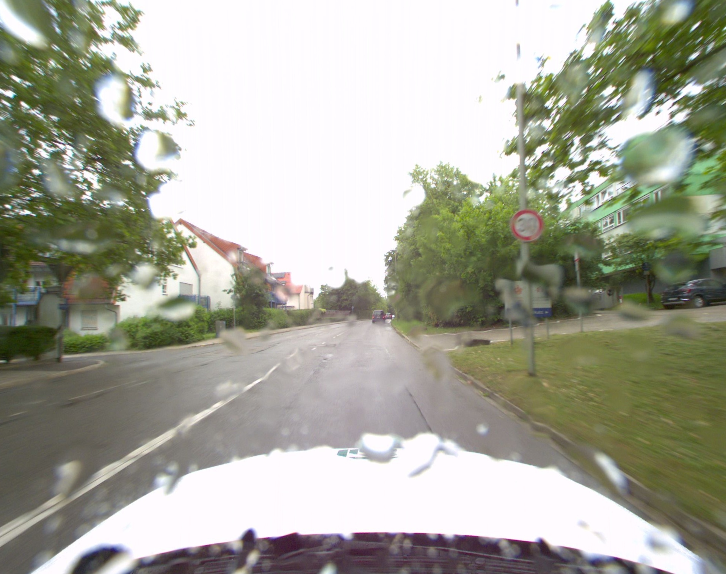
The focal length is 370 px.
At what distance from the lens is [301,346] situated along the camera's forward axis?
633 inches

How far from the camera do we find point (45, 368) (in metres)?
10.8

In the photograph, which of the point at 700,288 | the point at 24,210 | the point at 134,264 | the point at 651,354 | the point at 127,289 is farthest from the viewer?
the point at 127,289

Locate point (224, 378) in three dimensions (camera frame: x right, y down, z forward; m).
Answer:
(-3.20, 2.10, 8.34)

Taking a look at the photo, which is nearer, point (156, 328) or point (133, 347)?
point (156, 328)

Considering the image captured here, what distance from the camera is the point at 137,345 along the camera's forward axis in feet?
78.4

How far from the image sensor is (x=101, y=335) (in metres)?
23.8

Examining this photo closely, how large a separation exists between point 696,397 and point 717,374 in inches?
58.8

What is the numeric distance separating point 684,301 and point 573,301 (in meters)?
5.90

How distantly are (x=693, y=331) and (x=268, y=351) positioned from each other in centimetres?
1417

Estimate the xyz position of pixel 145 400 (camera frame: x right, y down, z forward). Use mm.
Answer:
(-3838, 1979, 6349)

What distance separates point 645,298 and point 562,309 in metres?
9.94

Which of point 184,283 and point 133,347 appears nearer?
point 133,347

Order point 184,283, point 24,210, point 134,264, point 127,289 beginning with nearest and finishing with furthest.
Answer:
point 24,210 → point 134,264 → point 127,289 → point 184,283

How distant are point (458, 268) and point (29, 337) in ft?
67.3

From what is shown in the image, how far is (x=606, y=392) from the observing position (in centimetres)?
534

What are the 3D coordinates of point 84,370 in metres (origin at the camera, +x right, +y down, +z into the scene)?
(-8.62, 2.57, 11.20)

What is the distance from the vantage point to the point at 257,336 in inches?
1020

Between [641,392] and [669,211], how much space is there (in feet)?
16.7

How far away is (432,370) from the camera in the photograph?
30.6ft

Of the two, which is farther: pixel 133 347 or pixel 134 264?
pixel 133 347

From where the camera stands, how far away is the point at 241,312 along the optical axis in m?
33.3

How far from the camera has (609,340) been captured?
1070 centimetres
